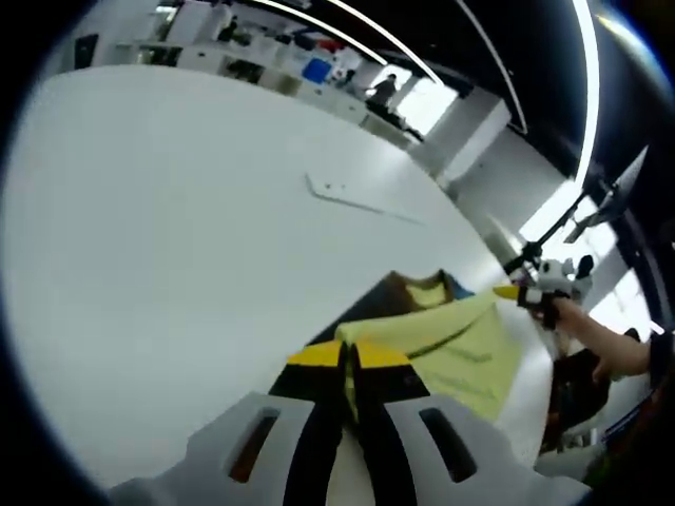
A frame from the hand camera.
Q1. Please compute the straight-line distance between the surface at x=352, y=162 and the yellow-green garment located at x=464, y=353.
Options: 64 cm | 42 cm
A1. 42 cm

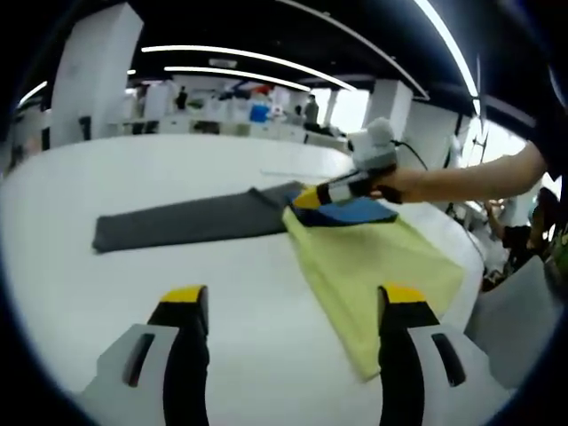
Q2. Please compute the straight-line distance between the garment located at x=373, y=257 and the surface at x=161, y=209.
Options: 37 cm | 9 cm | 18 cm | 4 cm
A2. 37 cm

